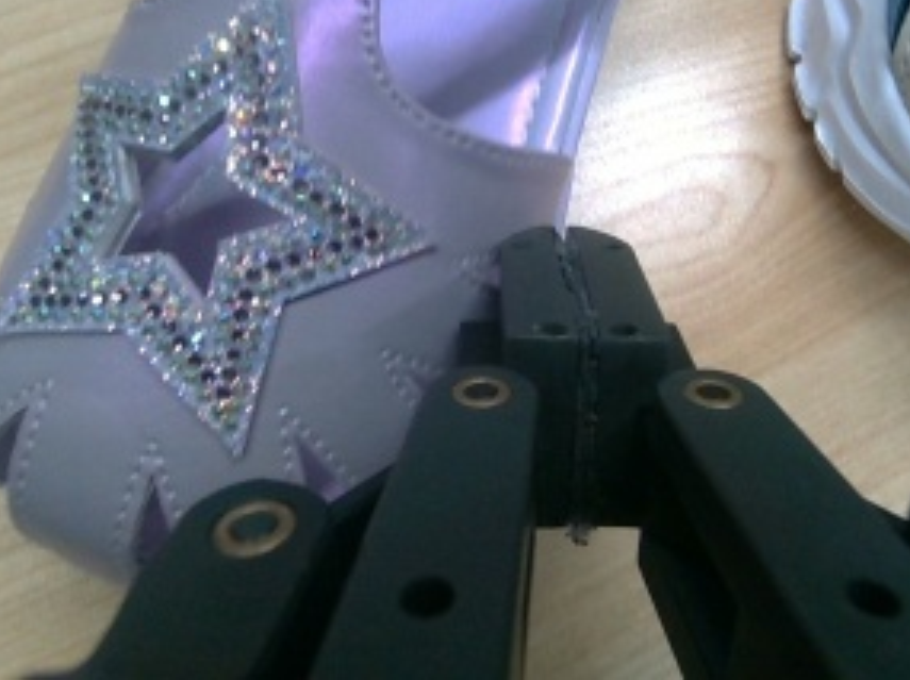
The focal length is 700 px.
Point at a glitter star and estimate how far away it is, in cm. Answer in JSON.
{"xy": [106, 282], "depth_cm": 8.5}
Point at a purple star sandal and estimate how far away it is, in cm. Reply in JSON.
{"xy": [327, 119], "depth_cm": 8.9}
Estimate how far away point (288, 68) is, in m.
0.088
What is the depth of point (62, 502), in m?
0.093
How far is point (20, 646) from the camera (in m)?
0.106
